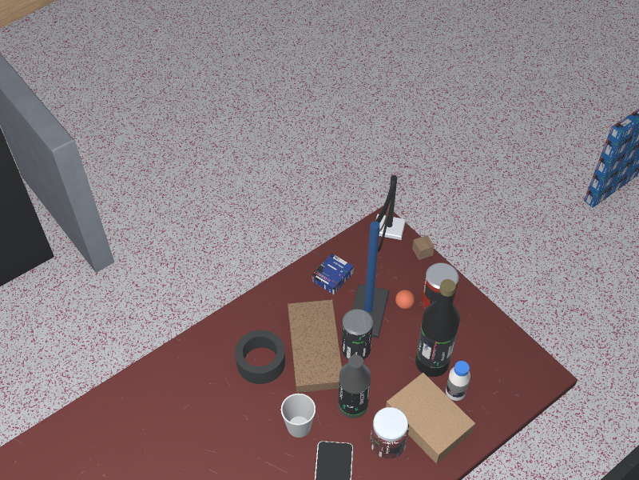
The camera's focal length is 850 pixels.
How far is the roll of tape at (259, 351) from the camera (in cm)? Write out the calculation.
Physical size ≈ 12.0 cm
Edge pixels: (259, 330), (259, 383)
Apparent size = 383 - 330 = 53 px
Distance = focal length × physical size / apparent size = 850 × 12.0 / 53 = 192.5 cm
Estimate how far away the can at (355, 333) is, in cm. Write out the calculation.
Physical size ≈ 6.4 cm
Edge pixels: (341, 333), (371, 335)
Apparent size = √((371 - 341)² + (335 - 333)²) = 30 px
Distance = focal length × physical size / apparent size = 850 × 6.4 / 30 = 181.3 cm
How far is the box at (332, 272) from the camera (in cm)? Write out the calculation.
Physical size ≈ 8.5 cm
Edge pixels: (321, 286), (343, 260)
Apparent size = √((343 - 321)² + (286 - 260)²) = 34 px
Distance = focal length × physical size / apparent size = 850 × 8.5 / 34 = 212.5 cm
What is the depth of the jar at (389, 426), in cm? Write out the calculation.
Physical size ≈ 10.7 cm
Edge pixels: (386, 457), (392, 407)
Apparent size = √((392 - 386)² + (457 - 407)²) = 50 px
Distance = focal length × physical size / apparent size = 850 × 10.7 / 50 = 181.9 cm
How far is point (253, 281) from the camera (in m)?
2.786
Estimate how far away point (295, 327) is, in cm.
191.9
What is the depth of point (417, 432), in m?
1.746
